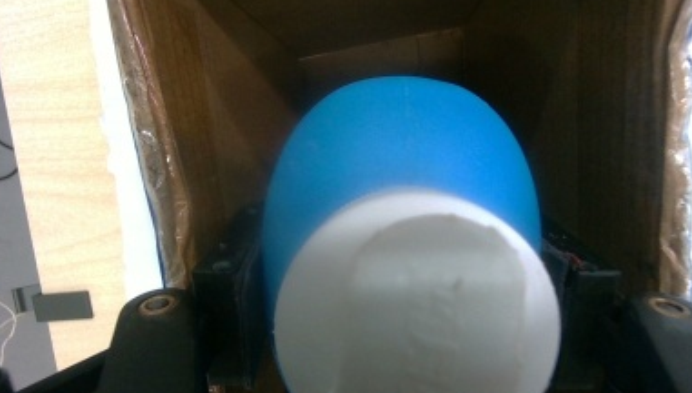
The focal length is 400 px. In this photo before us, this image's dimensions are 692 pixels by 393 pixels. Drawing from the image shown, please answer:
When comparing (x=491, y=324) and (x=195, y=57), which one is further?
(x=195, y=57)

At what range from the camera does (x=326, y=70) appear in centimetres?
22.9

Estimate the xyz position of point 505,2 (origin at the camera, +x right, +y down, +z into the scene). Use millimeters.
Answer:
(56, -67, 137)

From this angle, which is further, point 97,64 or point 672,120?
point 97,64

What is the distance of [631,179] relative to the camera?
7.7cm

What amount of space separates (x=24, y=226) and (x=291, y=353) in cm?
127.8

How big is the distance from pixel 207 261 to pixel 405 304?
3.6 cm

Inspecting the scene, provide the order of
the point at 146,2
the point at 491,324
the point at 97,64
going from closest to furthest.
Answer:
the point at 491,324, the point at 146,2, the point at 97,64

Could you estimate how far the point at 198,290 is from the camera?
0.068m

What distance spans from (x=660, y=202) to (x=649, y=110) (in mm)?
17

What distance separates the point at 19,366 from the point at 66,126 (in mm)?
1196

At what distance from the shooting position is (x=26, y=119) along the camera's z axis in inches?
10.88

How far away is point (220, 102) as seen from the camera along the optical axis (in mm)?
107

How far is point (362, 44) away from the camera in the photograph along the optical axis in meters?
0.221

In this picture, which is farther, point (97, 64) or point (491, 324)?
point (97, 64)

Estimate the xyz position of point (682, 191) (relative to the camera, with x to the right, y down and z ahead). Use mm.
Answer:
(58, -1, 67)

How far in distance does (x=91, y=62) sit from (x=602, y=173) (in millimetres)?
301

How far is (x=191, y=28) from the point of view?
96 mm

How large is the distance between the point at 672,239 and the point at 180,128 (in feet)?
0.319

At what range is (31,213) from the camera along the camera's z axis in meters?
0.285

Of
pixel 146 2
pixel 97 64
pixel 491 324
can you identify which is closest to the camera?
pixel 491 324

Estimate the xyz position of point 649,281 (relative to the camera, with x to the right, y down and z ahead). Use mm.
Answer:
(49, 14, 63)

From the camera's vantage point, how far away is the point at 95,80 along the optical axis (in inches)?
10.47
